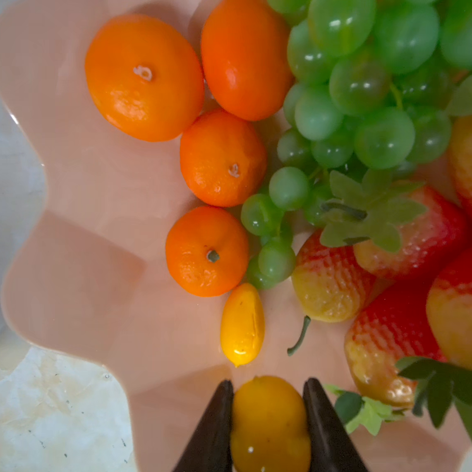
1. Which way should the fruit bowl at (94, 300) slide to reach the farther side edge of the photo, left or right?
right
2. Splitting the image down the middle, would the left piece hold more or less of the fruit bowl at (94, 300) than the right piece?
more
